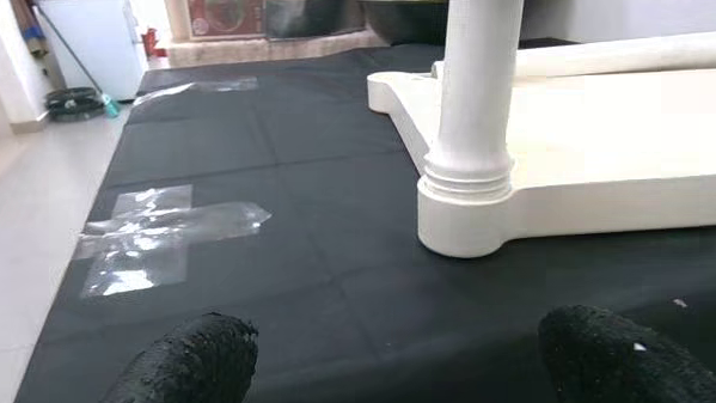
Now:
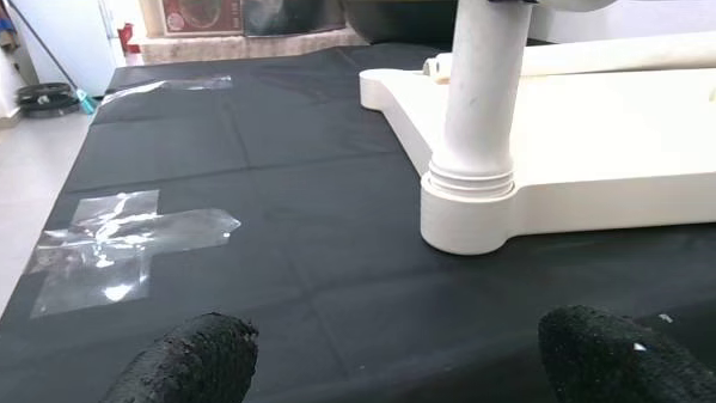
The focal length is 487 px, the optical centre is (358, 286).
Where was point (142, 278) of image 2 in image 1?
[180, 264]
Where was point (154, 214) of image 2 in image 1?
[189, 207]
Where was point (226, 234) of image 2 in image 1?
[257, 225]
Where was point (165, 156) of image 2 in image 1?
[196, 153]
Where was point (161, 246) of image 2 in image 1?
[197, 236]
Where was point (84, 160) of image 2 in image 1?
[120, 158]
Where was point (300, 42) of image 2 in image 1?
[321, 44]
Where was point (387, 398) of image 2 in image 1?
[411, 373]
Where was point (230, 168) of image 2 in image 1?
[257, 164]
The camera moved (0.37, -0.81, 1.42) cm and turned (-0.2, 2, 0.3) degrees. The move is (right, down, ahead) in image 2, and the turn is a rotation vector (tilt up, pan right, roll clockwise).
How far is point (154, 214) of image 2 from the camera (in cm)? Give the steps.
Match in image 1: (189, 207)
Lens distortion: small
Corrected for the turn = (189, 207) rotated by (0.2, -2, -0.3) degrees = (169, 205)
Parallax in x = 169 - 154 = 15 px
Pixels from centre = 169 - 358 = -189 px
Depth = (focal length · move right - pixels from centre · move ahead) / parallax = (487 · 0.37 - (-189) · 1.42) / 15 = (180.19 - (-268.38)) / 15 = 448.57 / 15 = 29.9 cm
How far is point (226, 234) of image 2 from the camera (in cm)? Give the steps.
Match in image 1: (257, 225)
Lens distortion: small
Corrected for the turn = (257, 225) rotated by (0.2, -2, -0.3) degrees = (239, 223)
Parallax in x = 239 - 226 = 13 px
Pixels from centre = 239 - 358 = -119 px
Depth = (focal length · move right - pixels from centre · move ahead) / parallax = (487 · 0.37 - (-119) · 1.42) / 13 = (180.19 - (-168.98)) / 13 = 349.17 / 13 = 26.9 cm
